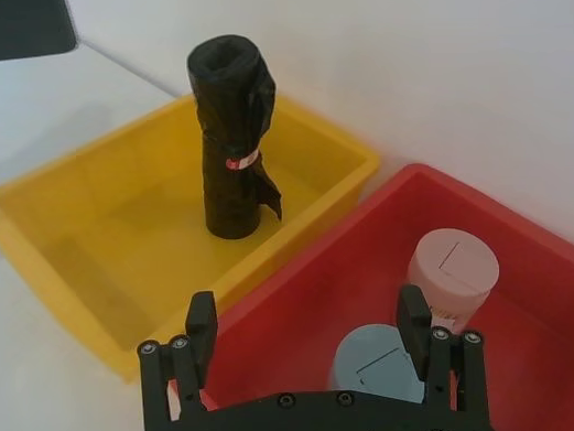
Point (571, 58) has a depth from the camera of 9 in.
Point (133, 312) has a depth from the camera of 12 in.
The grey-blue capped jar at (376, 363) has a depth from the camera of 8 in.
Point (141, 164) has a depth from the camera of 15 in.
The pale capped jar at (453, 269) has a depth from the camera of 10 in.
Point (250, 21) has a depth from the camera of 15 in.
